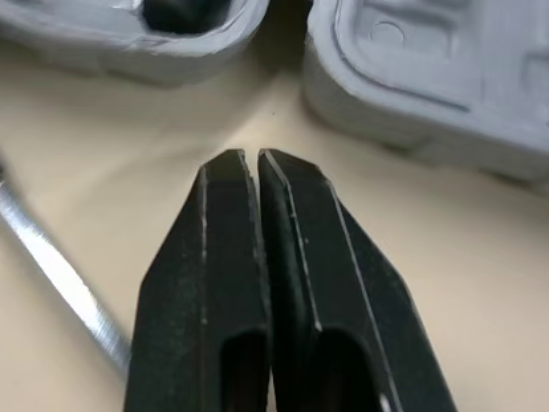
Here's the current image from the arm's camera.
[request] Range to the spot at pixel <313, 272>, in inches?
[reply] ~2.5 inches
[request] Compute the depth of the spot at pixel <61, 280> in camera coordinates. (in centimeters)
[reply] ~9.7 centimeters
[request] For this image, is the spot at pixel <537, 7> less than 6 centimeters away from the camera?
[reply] no
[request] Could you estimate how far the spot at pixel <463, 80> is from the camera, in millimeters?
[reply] ~111 millimeters
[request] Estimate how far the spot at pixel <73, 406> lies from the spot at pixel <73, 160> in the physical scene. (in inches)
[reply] ~1.9 inches
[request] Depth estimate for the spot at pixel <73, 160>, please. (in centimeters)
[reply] ~10.5 centimeters
